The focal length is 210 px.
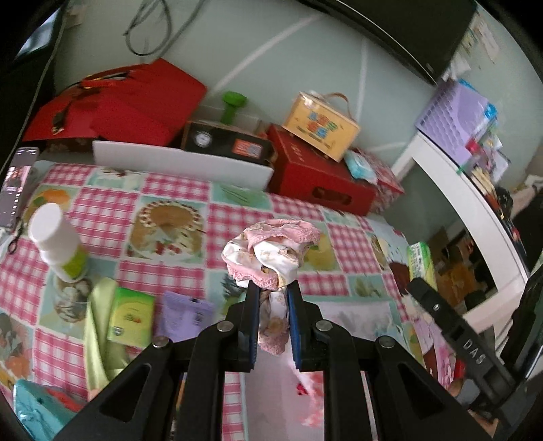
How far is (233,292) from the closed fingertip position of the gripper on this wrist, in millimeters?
152

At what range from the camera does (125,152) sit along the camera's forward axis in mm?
321

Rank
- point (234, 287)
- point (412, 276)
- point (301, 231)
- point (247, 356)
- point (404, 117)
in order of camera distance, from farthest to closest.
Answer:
point (404, 117)
point (234, 287)
point (412, 276)
point (301, 231)
point (247, 356)

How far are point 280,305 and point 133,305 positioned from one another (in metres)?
0.174

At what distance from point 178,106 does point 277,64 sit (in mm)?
341

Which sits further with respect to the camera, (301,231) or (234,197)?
(234,197)

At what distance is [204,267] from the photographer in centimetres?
27.2

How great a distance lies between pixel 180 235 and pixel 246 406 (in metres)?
0.247

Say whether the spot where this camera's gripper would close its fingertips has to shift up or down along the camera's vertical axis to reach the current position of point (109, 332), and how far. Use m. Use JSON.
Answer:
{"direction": "down", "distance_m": 0.067}

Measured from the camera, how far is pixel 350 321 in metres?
0.301

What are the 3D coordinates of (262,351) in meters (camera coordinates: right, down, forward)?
(-0.010, 0.145, 0.226)

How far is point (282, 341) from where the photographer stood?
0.352 feet

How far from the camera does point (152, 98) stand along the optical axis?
311 mm

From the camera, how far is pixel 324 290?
32.6cm

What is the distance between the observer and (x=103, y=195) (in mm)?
259

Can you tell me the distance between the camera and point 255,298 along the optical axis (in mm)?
101

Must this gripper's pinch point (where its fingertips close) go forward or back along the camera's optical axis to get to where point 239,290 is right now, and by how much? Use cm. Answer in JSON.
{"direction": "forward", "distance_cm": 14.1}

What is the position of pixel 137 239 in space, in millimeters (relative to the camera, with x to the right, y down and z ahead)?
(-188, 8, 253)

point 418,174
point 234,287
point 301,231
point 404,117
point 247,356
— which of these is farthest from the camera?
point 418,174

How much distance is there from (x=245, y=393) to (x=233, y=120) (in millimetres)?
689

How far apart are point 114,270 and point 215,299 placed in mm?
143

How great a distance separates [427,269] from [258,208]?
29.6 cm

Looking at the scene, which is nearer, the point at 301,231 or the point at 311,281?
the point at 301,231

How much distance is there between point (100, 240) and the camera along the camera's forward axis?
8.82 inches

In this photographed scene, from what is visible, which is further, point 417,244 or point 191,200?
point 191,200

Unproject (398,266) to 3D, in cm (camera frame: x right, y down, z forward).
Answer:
(32.2, 8.3, 45.0)

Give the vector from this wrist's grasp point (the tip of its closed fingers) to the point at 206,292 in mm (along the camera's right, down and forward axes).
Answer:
(-83, 41, 122)
